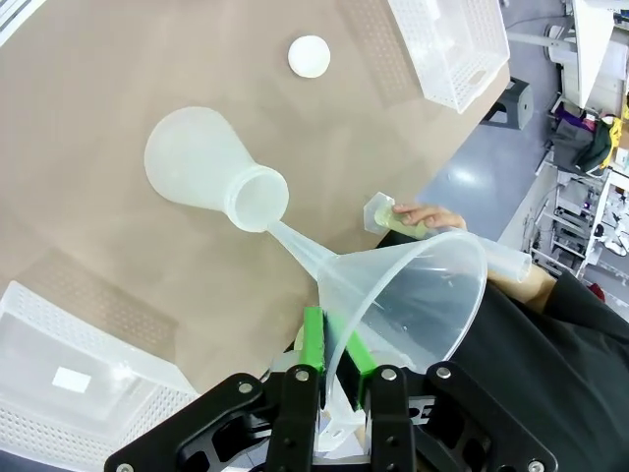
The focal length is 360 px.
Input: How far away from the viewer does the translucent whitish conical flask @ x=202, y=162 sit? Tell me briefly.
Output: About 267mm.
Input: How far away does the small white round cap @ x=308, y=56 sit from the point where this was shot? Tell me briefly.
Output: It's 393mm away.
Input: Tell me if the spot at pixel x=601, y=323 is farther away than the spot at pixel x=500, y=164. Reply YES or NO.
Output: NO
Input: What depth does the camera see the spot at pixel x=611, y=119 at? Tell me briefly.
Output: The spot at pixel x=611, y=119 sits about 2625mm away.
